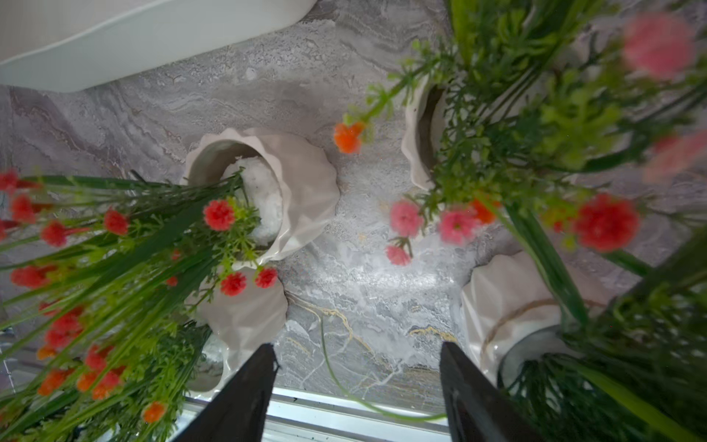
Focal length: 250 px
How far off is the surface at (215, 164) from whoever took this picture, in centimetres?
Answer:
That's 17.1 centimetres.
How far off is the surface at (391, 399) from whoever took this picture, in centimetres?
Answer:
That's 24.9 centimetres.
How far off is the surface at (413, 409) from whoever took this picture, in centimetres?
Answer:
That's 24.5 centimetres.
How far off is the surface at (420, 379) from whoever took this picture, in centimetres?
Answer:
That's 23.7 centimetres.
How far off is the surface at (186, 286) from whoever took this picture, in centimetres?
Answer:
That's 12.8 centimetres.
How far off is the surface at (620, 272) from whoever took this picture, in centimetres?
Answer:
That's 17.8 centimetres.
